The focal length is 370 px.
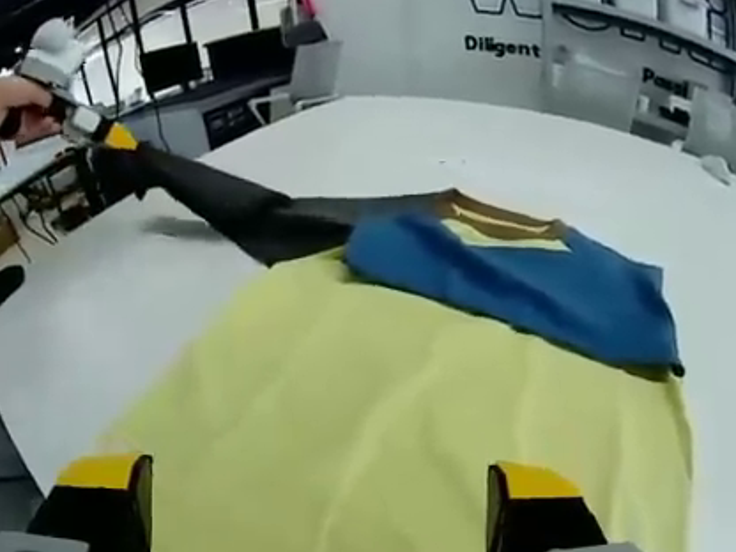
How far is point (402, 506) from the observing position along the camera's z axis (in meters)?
0.16

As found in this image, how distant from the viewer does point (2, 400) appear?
0.19 meters

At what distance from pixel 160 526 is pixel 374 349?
17.1cm

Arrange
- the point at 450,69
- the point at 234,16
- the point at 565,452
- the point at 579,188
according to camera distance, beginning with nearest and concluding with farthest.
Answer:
1. the point at 565,452
2. the point at 579,188
3. the point at 450,69
4. the point at 234,16

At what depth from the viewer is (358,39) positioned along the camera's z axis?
2.31 m

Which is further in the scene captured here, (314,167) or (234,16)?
(234,16)

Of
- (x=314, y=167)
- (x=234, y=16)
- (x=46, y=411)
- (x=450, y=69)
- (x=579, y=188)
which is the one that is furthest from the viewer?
(x=234, y=16)

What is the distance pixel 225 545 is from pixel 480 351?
0.624 ft

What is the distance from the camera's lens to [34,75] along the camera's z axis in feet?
0.73

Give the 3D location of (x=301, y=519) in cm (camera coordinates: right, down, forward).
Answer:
(-2.8, 11.8, 15.1)

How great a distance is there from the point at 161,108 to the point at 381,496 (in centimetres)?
246.4

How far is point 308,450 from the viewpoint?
18.3 cm

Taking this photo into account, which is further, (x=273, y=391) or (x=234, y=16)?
(x=234, y=16)

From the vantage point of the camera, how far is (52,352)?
0.24 meters

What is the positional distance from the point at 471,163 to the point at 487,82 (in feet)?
7.34

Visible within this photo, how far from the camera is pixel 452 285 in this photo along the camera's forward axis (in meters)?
0.29

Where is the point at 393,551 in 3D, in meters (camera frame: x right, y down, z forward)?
(0.017, 0.125, 0.138)

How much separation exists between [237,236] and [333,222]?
10.5 centimetres

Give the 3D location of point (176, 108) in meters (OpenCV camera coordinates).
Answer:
(-1.115, -1.038, 1.879)

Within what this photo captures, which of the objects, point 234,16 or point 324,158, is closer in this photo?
point 324,158

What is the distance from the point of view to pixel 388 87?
249.2 cm

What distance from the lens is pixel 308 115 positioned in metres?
0.89

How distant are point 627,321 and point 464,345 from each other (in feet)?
0.46
